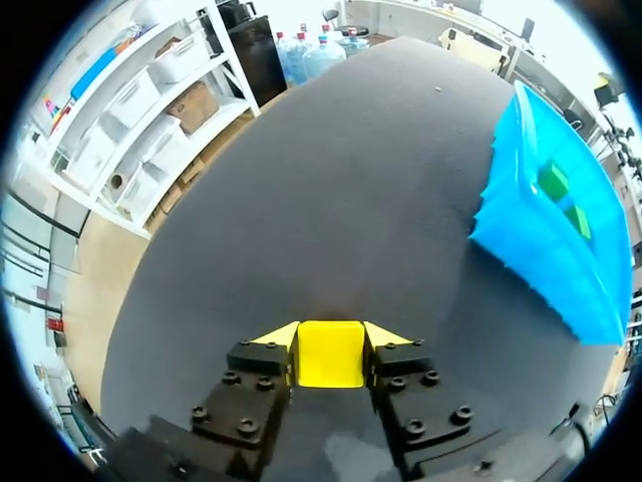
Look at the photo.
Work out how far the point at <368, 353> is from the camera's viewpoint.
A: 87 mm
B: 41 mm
A
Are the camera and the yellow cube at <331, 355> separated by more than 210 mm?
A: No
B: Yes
A
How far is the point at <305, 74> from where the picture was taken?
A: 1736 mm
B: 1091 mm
B
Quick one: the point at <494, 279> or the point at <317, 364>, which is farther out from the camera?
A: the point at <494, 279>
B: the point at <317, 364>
A
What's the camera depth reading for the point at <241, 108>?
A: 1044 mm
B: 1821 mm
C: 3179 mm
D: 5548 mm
A
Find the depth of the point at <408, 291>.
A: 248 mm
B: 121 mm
B
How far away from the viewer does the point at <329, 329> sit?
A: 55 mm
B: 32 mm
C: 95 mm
C
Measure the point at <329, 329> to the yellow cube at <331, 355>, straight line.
13 mm
